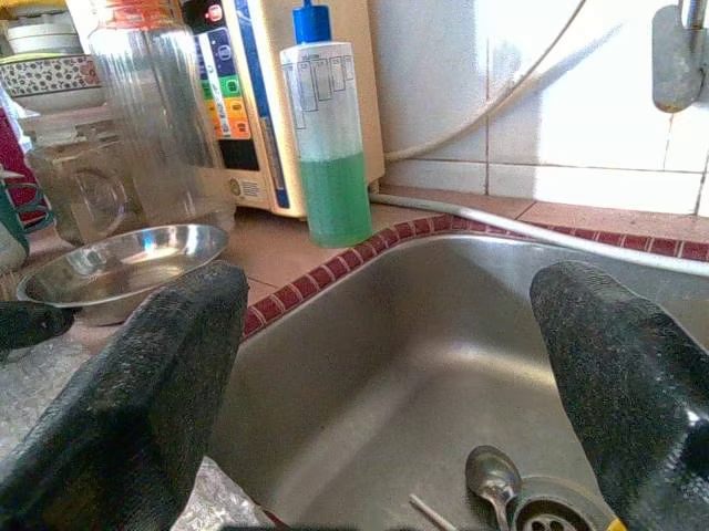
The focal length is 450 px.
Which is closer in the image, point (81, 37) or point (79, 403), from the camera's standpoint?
point (79, 403)

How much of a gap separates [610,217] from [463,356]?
190 mm

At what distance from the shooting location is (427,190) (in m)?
0.529

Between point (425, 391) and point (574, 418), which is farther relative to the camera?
point (425, 391)

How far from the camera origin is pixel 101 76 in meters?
0.415

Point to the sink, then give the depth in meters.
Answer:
(377,364), 0.432 meters

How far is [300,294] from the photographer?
350mm

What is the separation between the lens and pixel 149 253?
0.414m

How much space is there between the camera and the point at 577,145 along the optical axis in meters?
0.416

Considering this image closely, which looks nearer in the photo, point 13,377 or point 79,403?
point 79,403

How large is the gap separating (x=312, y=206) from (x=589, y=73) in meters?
0.271

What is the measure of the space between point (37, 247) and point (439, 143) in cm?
46.2

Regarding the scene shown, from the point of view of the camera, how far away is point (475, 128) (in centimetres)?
47.1

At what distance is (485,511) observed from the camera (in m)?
0.329

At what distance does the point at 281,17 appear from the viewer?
14.70 inches

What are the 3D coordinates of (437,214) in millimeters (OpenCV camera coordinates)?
(85, -48, 459)

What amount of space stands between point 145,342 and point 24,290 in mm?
348

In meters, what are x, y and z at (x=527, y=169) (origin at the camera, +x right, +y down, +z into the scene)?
(0.177, -0.093, 0.453)
